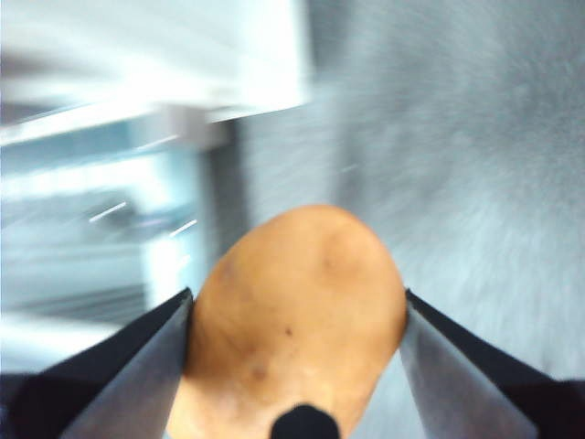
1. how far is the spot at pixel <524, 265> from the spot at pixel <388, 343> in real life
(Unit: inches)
4.4 in
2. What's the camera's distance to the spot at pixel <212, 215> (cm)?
25.5 cm
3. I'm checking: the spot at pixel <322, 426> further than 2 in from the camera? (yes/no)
Yes
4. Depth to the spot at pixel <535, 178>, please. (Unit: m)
0.176 m
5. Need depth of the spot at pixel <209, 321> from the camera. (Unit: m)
0.102 m
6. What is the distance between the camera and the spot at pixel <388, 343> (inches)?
4.0 in
